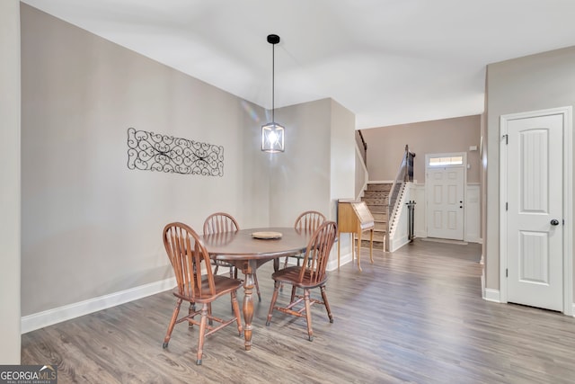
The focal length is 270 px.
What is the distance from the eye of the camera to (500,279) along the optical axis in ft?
9.73

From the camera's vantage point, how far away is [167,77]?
325cm

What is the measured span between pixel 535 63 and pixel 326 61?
217 cm

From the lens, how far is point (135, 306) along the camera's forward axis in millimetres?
2773

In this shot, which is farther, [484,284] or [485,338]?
[484,284]

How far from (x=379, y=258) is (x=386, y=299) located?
1.98 m

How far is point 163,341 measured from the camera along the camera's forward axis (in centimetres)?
209

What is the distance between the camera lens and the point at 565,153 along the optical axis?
8.80ft

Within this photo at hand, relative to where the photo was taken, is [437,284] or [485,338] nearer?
[485,338]

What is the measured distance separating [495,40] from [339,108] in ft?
7.14

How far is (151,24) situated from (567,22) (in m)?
3.68

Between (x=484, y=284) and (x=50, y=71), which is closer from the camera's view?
(x=50, y=71)

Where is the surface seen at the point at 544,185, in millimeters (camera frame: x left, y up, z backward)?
(-2635, 65, -2783)

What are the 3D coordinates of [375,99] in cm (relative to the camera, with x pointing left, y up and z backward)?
(-140, 146, -427)

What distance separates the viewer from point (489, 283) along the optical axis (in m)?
3.04

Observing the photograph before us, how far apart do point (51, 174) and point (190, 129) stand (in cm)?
154

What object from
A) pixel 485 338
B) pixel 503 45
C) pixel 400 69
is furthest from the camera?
pixel 400 69

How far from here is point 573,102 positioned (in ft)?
8.77

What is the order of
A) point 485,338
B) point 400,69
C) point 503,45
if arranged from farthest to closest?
point 400,69 → point 503,45 → point 485,338

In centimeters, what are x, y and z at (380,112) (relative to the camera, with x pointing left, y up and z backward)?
(-170, 145, -496)

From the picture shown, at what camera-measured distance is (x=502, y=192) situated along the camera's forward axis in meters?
2.97

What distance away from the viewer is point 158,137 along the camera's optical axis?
10.4ft

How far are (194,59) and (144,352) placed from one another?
2919mm
